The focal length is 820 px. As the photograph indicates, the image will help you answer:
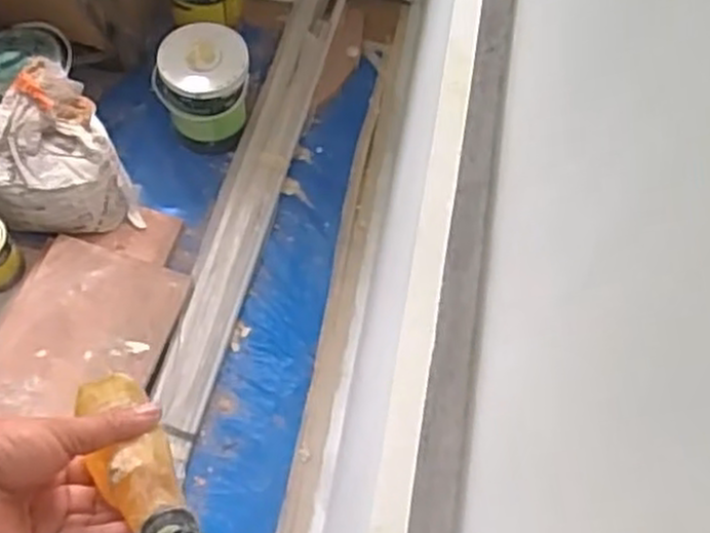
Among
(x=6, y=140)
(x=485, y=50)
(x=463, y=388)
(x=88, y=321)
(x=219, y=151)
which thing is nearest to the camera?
(x=463, y=388)

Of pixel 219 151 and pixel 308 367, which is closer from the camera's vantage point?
pixel 308 367

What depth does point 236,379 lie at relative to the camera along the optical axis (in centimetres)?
152.1

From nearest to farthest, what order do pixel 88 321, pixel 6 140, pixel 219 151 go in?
1. pixel 6 140
2. pixel 88 321
3. pixel 219 151

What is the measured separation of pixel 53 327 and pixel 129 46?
595mm

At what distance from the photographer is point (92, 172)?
1492 millimetres

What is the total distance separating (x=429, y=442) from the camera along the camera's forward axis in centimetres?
43.9

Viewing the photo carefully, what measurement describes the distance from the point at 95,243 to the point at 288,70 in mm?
576

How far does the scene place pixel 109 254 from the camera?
1569 millimetres

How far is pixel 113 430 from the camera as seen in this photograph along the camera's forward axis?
1.539 ft

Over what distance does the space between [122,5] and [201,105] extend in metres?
0.327

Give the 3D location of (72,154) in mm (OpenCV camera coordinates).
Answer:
(-528, -208, 1479)

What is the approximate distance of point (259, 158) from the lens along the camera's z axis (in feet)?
5.336

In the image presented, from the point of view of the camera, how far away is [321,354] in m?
1.575

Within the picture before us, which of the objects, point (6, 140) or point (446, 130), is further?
point (6, 140)

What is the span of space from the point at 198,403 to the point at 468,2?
1.111 m

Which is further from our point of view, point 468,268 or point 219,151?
point 219,151

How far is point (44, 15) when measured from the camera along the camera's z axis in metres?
1.619

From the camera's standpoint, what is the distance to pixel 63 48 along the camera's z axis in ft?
5.337

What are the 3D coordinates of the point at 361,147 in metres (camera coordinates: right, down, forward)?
(0.013, -0.251, 1.709)

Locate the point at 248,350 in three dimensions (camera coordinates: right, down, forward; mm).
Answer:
(-204, 160, 1552)

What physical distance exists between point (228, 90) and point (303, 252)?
1.136 ft

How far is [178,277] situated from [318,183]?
34.9 cm
